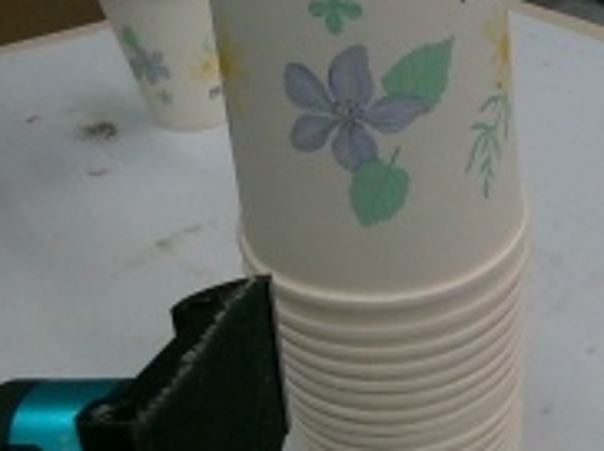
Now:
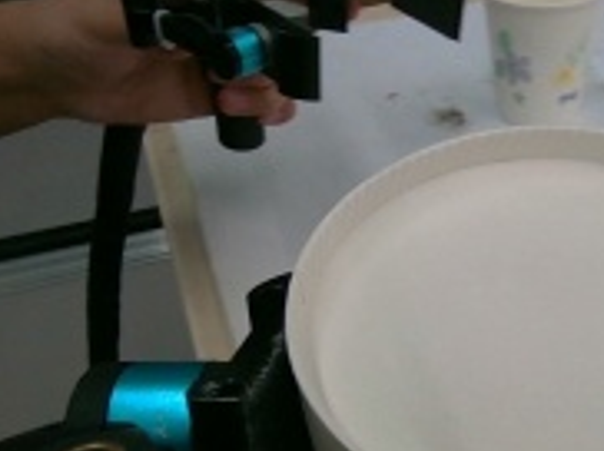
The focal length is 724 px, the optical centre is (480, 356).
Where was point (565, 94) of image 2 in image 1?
[214, 87]
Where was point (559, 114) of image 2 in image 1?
[212, 107]
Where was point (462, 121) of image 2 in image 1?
[114, 131]
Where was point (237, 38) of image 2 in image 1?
out of view
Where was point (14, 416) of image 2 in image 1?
out of view
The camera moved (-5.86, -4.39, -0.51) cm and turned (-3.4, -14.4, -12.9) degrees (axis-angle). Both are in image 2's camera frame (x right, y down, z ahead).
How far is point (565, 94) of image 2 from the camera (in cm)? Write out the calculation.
Same point in image 1: (214, 87)
Lens distortion: small
Without the rotation = (214, 87) rotated by (3.4, 14.4, 12.9) degrees = (470, 19)
Shift in x = 470 - 565 = -95 px
Pixels from centre = 470 - 480 = -10 px
Depth = (focal length * move right - pixels from centre * move ahead) / shift = (724 * (-5.86) - (-10) * (-0.51)) / (-95) = (-4242.64 - 5.1) / (-95) = -4247.74 / (-95) = 44.7 cm
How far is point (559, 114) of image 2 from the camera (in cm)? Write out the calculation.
Same point in image 1: (212, 107)
Lens distortion: small
Without the rotation = (212, 107) rotated by (3.4, 14.4, 12.9) degrees = (464, 39)
Shift in x = 464 - 559 = -95 px
Pixels from centre = 464 - 480 = -16 px
Depth = (focal length * move right - pixels from centre * move ahead) / shift = (724 * (-5.86) - (-16) * (-0.51)) / (-95) = (-4242.64 - 8.16) / (-95) = -4250.8 / (-95) = 44.7 cm
